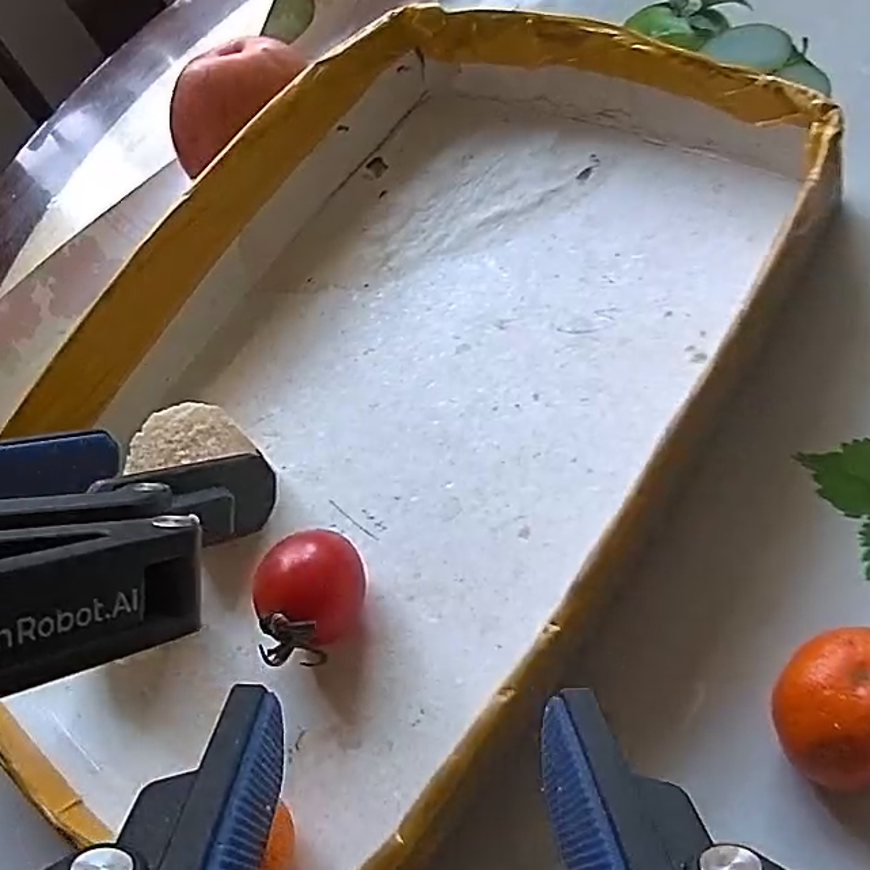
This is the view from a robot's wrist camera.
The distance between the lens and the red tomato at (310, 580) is 21.1 centimeters.
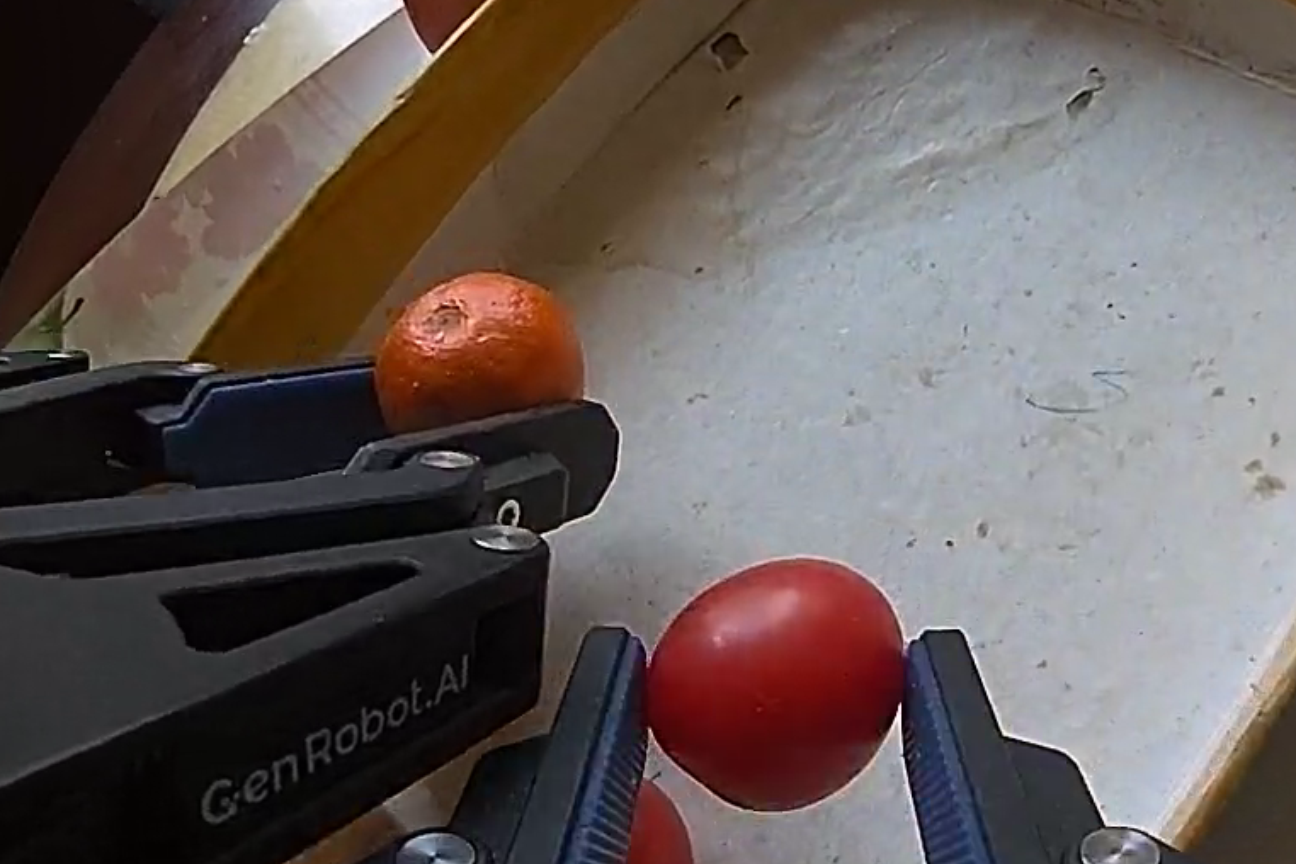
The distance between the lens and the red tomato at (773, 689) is 11.5 centimeters.
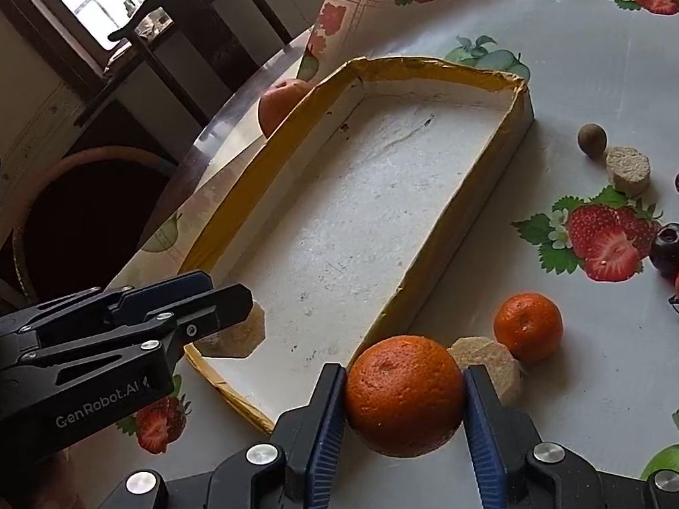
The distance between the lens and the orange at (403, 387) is 10.5 centimeters.
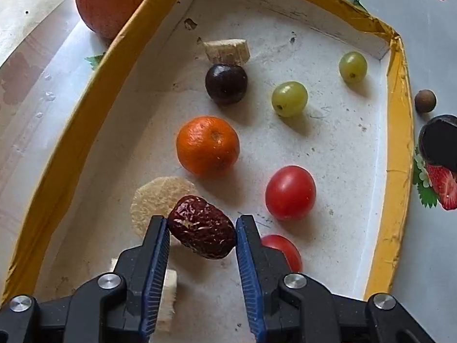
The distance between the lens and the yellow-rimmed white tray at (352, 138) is 20.2 centimeters.
